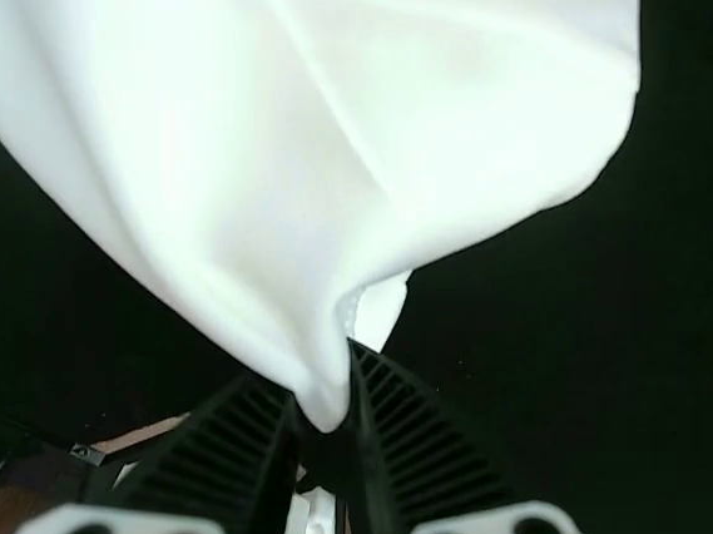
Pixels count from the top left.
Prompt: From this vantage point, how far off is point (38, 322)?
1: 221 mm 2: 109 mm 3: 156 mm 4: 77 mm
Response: 1

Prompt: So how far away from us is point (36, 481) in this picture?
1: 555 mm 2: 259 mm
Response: 2

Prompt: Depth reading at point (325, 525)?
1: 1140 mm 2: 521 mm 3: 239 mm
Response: 3

